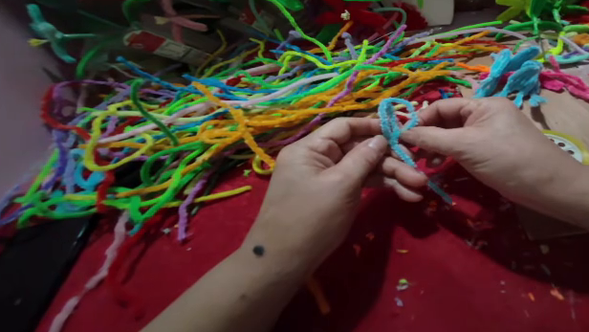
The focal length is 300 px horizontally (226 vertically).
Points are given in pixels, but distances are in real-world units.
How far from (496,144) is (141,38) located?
1.657 ft

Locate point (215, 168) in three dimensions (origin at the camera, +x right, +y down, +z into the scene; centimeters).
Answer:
(-7.1, -0.1, 36.2)

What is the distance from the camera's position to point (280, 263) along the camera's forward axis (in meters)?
0.190

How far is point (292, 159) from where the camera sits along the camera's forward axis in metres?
0.200

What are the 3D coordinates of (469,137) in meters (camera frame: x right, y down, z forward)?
(0.098, -0.016, 0.160)

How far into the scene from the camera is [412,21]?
38.7cm

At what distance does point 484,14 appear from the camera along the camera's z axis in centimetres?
35.3

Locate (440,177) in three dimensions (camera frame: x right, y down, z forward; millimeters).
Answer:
(120, 20, 253)

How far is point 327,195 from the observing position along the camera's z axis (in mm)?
183

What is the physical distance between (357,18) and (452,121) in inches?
10.70

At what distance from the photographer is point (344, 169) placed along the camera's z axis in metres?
0.192

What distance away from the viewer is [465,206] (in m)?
0.231

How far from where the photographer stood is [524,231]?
7.88 inches

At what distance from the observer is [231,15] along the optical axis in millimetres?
457
